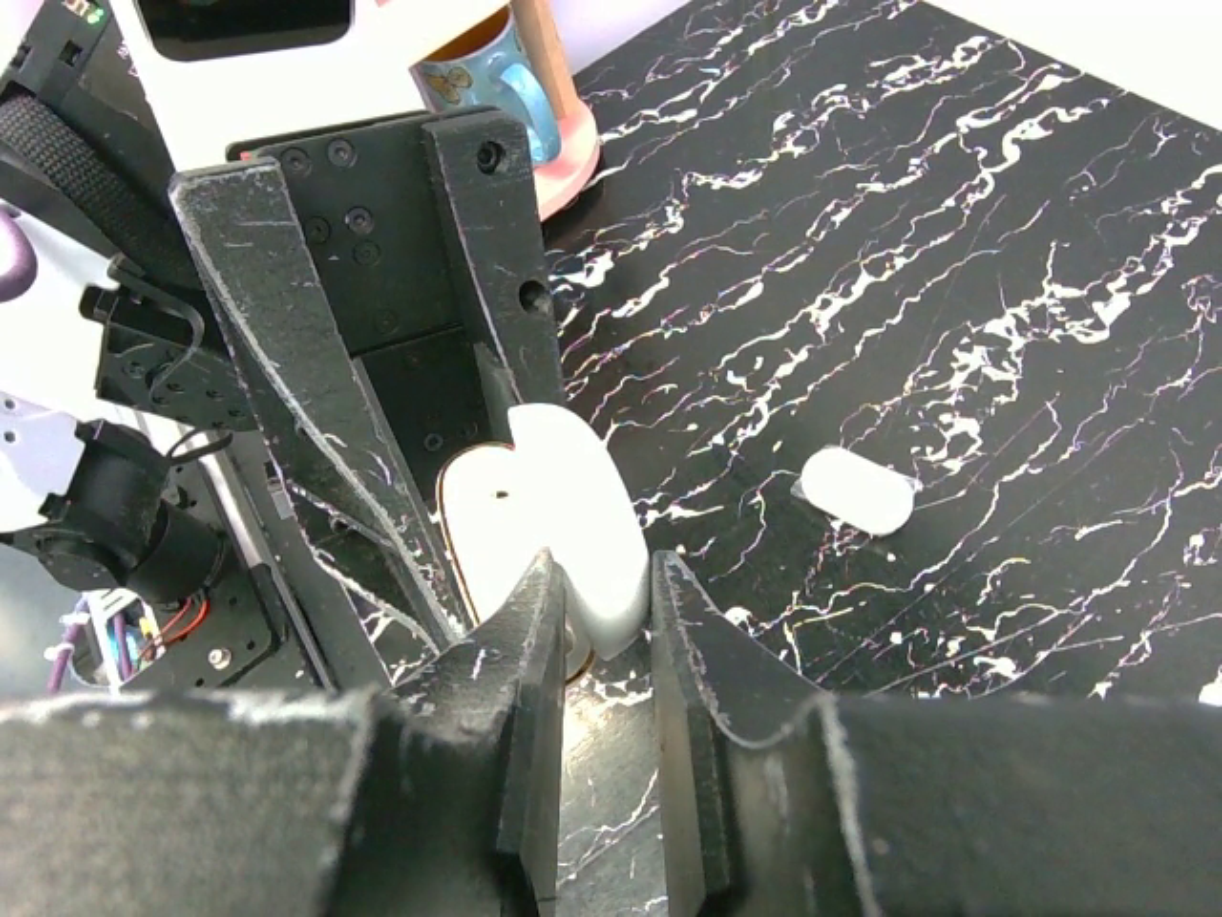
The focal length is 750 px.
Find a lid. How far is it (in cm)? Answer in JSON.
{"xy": [608, 545], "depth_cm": 13.4}
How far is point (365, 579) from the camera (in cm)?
18.5
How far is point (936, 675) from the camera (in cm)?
40.6
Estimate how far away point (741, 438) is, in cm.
50.4
